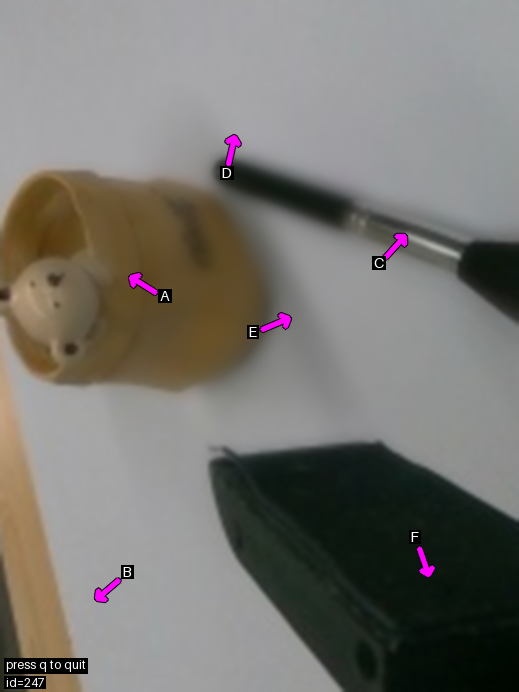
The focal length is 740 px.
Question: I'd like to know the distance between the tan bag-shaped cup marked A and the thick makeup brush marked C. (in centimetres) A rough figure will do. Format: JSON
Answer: {"estimate_cm": 9}

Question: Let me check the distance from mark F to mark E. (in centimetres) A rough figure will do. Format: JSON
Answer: {"estimate_cm": 21}

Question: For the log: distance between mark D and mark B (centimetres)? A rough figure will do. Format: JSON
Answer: {"estimate_cm": 23}

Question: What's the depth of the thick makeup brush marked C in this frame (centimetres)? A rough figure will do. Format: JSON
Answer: {"estimate_cm": 24}

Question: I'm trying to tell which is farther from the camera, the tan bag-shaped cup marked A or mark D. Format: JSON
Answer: {"estimate": "mark D"}

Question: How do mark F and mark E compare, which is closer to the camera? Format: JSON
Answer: {"estimate": "mark F"}

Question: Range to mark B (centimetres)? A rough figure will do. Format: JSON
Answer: {"estimate_cm": 38}

